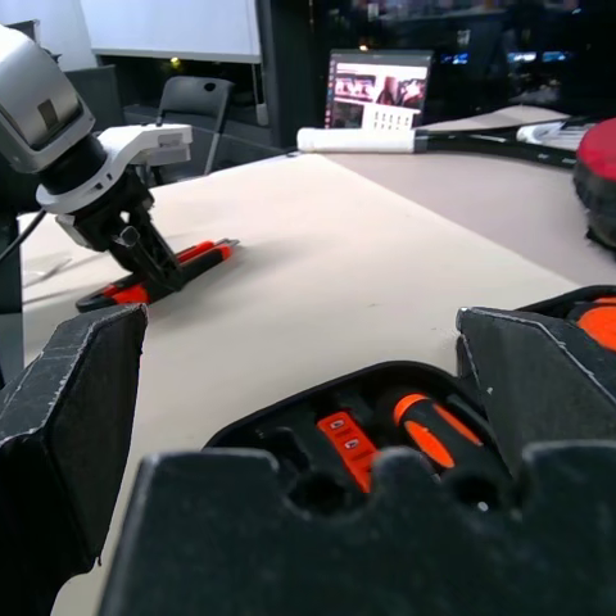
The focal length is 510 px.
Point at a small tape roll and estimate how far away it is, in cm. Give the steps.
Location: (315, 140)
Edges: (298, 140), (413, 141)
Size in the image = sqrt((413 - 298)**2 + (141 - 140)**2) = 115 px
Physical size ~ 15.4 cm
Depth = focal length * physical size / size in the image = 510 * 15.4 / 115 = 68.3 cm
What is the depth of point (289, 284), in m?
0.40
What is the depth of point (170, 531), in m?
0.04
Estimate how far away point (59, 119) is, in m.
0.30
